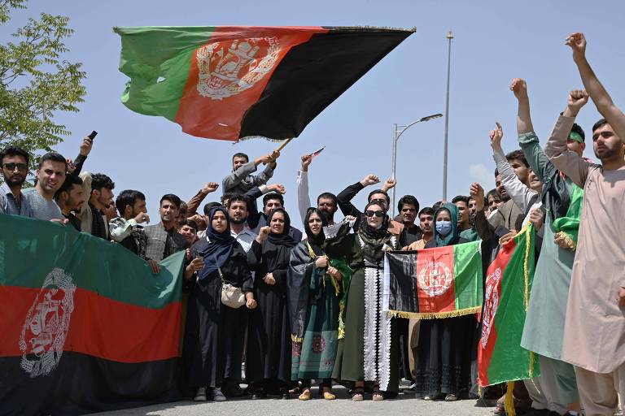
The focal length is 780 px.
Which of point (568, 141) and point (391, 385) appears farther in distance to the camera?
point (391, 385)

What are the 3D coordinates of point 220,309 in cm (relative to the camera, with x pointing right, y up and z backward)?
(-102, -113, -865)

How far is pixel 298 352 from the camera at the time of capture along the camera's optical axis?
8586mm

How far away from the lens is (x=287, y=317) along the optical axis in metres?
8.88

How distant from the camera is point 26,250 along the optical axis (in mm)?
6465

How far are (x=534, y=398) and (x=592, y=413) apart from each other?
177 centimetres

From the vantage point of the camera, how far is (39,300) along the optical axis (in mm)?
6543

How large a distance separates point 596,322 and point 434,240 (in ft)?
13.6

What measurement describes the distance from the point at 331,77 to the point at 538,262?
2914 millimetres

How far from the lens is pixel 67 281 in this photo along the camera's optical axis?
6.95 metres

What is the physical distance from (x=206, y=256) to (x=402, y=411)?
2.84m

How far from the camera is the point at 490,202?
9.96 m

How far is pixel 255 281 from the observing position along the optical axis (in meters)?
8.97

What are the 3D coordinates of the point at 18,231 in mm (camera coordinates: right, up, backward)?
(-2398, -189, -6391)

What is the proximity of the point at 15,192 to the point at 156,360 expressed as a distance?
8.18 feet

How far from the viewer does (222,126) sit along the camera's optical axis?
7555 mm

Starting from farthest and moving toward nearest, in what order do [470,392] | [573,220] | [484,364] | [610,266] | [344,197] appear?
[344,197], [470,392], [484,364], [573,220], [610,266]

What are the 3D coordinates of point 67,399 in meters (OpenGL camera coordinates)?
(-2.16, -1.69, -6.90)

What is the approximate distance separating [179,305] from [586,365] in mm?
4942

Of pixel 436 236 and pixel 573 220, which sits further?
pixel 436 236

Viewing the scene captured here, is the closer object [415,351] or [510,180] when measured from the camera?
[510,180]

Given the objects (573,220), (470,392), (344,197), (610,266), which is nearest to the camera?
(610,266)

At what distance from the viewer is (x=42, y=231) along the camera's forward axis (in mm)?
6660
